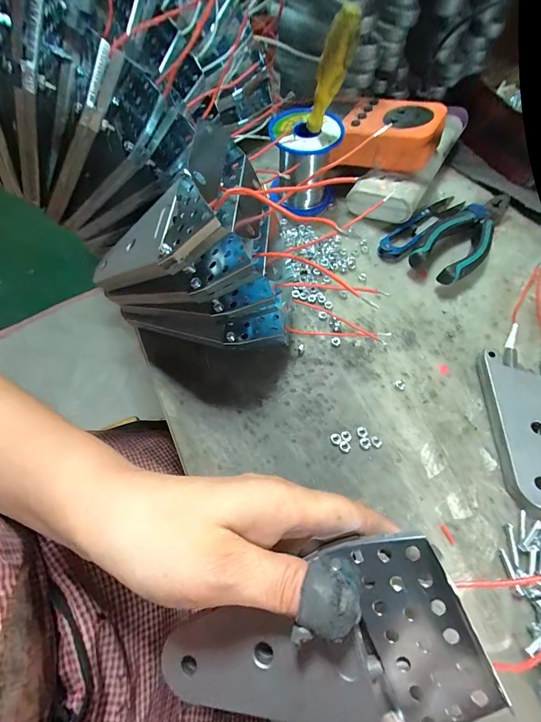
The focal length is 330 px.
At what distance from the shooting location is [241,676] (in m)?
0.143

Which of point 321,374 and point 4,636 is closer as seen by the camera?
point 4,636

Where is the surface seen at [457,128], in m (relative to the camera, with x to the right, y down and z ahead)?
(0.200, -0.249, 0.356)

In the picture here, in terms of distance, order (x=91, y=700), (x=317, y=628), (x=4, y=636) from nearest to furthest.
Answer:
(x=317, y=628) → (x=4, y=636) → (x=91, y=700)

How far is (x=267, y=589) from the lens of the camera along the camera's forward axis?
12.5 centimetres

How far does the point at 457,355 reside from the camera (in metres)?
0.259

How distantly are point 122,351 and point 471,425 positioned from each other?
1102mm

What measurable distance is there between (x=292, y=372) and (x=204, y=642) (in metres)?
0.164

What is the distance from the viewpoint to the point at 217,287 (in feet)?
0.623

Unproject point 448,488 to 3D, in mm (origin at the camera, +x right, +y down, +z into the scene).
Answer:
(114, 82, 214)

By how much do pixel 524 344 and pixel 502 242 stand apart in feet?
0.375

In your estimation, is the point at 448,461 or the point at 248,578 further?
the point at 448,461

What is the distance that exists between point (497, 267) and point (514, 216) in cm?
7.4

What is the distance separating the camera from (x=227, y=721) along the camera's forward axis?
0.954 ft

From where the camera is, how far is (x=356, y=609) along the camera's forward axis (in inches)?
4.86

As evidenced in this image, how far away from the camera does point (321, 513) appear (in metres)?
0.143

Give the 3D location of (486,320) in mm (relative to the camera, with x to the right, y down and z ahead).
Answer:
(177, -33, 274)

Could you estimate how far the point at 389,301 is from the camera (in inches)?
11.12

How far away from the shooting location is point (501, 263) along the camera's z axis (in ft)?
0.989

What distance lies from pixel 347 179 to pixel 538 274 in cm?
19.2

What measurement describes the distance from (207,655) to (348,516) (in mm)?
89

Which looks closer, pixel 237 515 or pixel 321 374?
pixel 237 515

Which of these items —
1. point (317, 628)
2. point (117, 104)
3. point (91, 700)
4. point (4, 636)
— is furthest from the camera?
point (117, 104)
